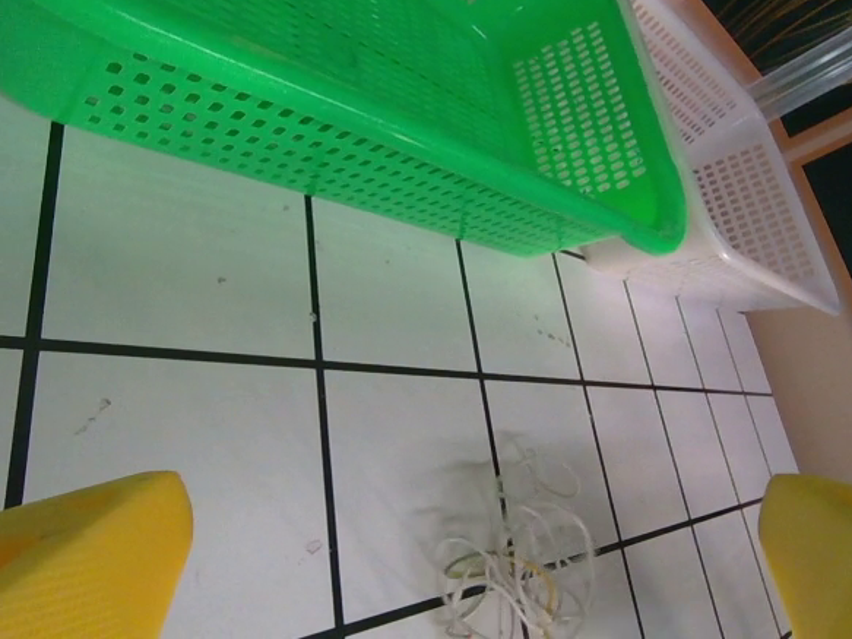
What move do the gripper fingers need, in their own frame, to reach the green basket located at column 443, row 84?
Should be 1.8 cm to the left, 2.5 cm up and 33.5 cm forward.
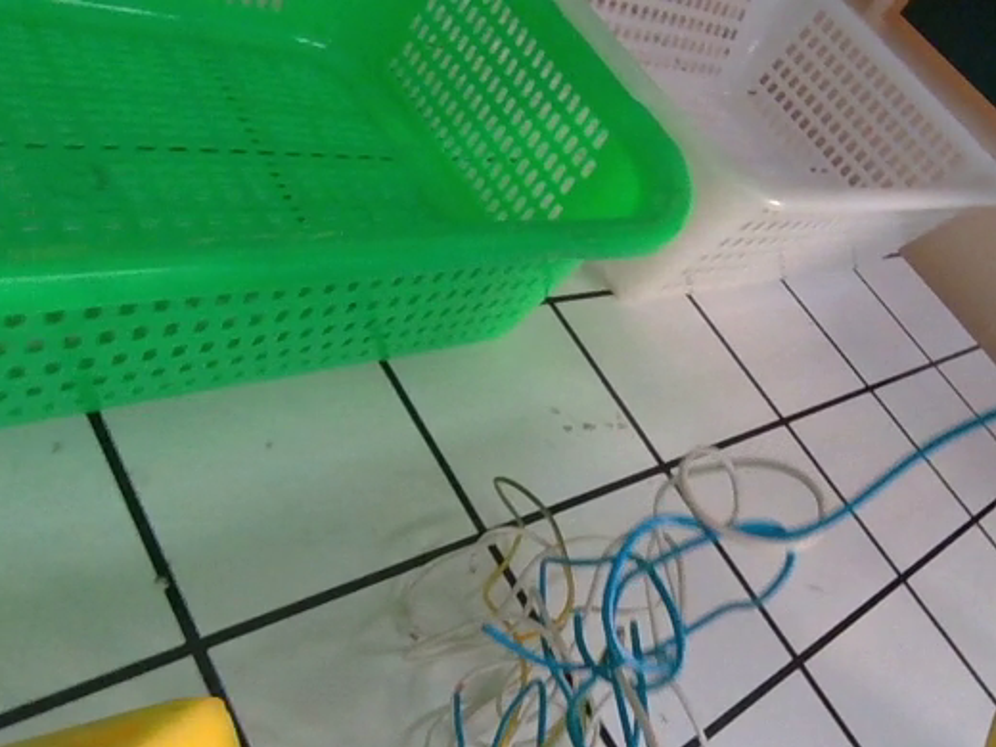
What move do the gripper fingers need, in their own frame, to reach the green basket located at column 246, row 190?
Should be 14.5 cm to the left, 3.6 cm up and 25.1 cm forward.
